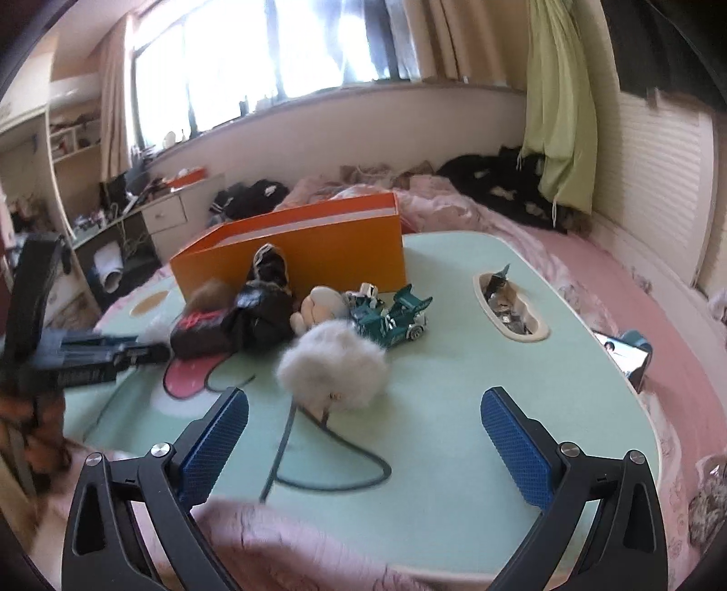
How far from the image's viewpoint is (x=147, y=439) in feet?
0.461

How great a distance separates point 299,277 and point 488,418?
0.701 feet

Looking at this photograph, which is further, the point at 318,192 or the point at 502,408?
the point at 318,192

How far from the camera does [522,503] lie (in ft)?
0.268

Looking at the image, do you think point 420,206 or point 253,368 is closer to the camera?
point 253,368

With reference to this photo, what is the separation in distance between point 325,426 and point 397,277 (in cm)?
15.6

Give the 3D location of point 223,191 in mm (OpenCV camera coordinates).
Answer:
(-755, -666, 1368)

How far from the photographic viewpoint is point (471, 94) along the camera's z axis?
3.116ft

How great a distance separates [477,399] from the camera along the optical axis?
0.450 feet

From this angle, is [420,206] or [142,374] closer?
[142,374]

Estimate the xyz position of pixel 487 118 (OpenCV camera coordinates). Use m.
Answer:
(0.623, -0.903, 0.995)

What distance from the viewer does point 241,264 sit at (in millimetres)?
257

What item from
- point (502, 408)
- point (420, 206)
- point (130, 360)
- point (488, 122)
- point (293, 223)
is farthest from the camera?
point (488, 122)

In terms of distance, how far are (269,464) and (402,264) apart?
19.4 cm

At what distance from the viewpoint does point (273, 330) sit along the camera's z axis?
0.209 metres

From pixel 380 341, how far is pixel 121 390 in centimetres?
24.8

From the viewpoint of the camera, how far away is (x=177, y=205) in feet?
3.966

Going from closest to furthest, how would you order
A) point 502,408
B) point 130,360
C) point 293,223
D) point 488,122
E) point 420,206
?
point 502,408
point 130,360
point 293,223
point 420,206
point 488,122

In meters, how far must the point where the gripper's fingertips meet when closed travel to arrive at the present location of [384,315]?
0.075

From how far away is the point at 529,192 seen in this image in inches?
37.56

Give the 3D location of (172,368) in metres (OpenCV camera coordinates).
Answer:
(-0.162, 0.053, 0.206)

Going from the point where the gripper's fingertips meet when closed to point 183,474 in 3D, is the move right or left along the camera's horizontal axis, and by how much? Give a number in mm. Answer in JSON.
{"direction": "left", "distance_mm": 47}

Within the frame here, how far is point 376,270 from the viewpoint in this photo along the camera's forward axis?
25.5cm

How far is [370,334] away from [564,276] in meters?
0.520

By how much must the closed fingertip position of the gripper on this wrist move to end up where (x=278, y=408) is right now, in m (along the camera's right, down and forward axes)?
(-0.048, 0.024, 0.031)

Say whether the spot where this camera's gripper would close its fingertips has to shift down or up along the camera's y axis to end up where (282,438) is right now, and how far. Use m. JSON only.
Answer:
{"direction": "down", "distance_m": 0.035}

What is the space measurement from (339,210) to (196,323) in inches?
9.48
